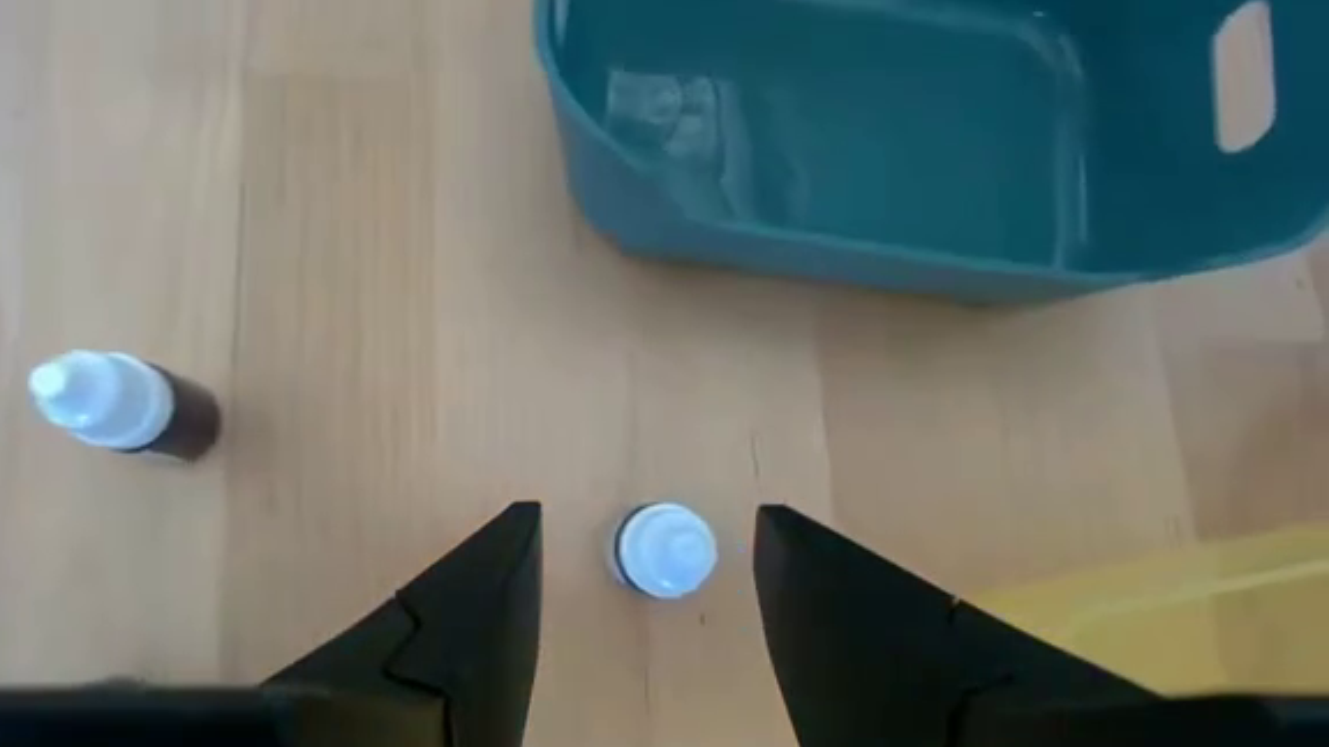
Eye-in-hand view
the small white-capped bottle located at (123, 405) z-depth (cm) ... 14
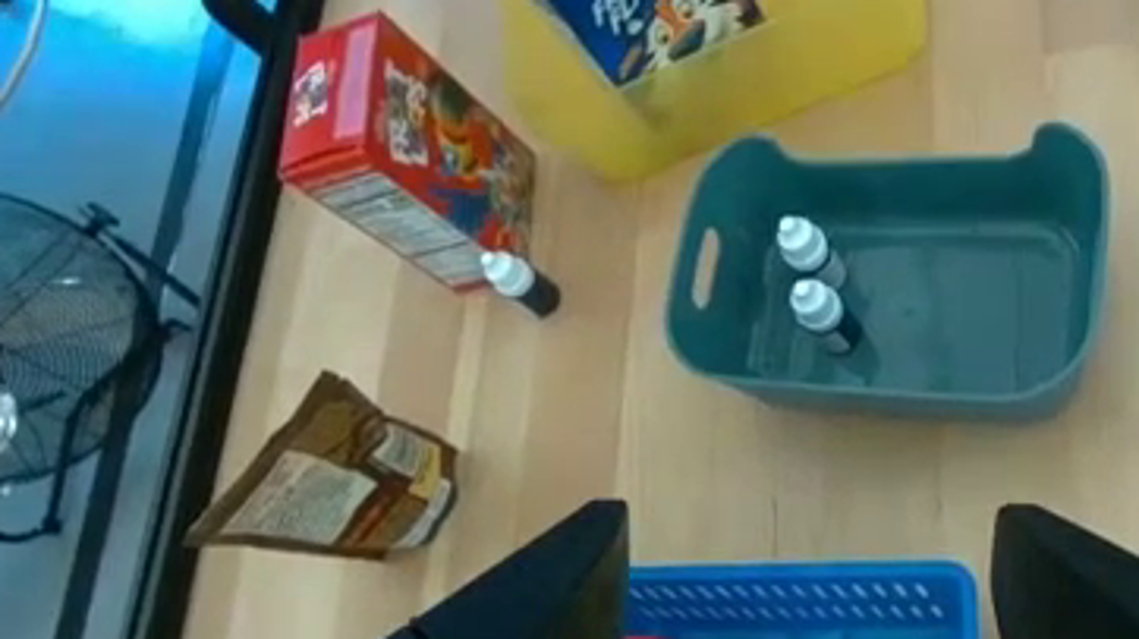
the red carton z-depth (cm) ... 42
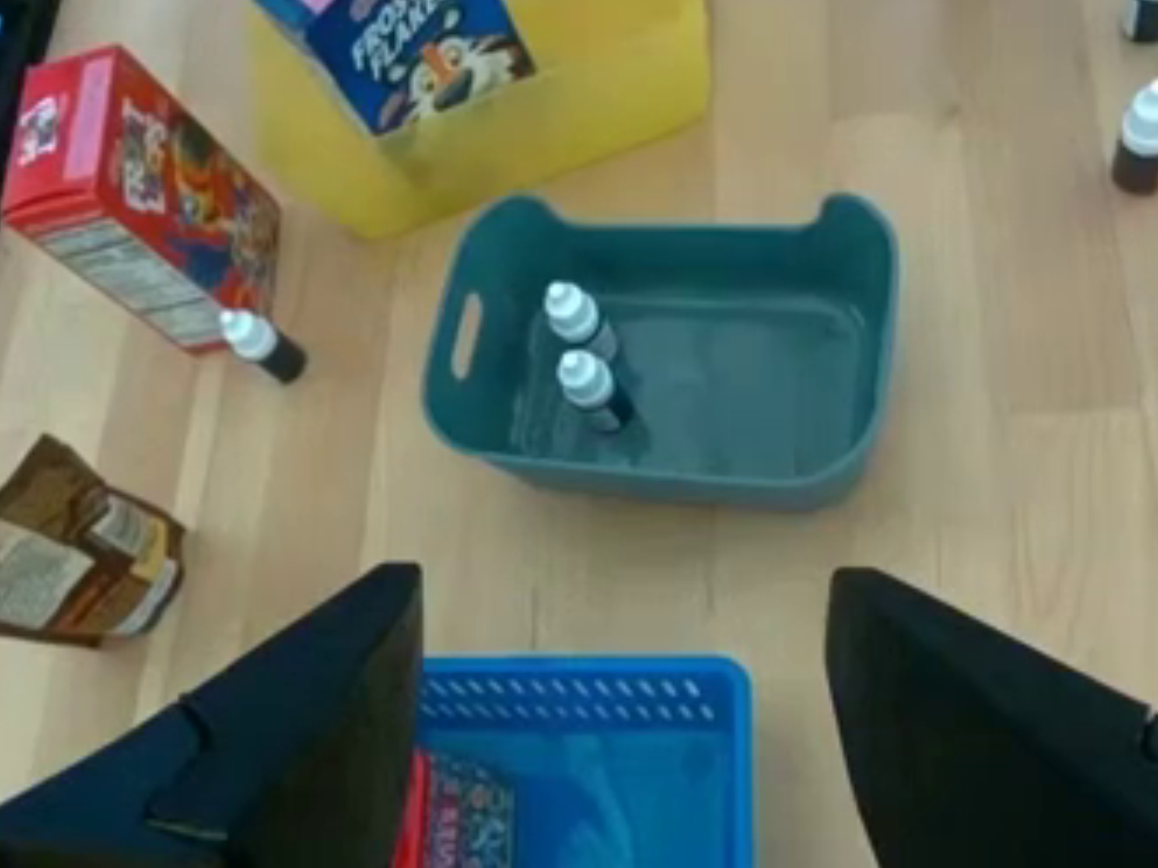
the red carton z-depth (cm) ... 42
